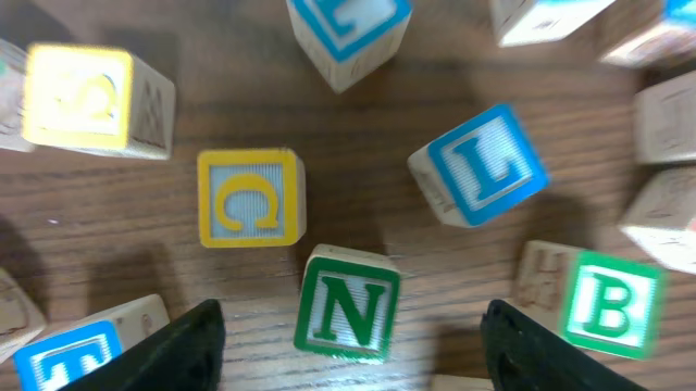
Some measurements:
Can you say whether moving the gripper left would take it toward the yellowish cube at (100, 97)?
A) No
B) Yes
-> B
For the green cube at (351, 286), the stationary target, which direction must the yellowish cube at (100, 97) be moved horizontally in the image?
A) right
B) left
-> A
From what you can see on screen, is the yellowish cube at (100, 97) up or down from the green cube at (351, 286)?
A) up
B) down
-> A
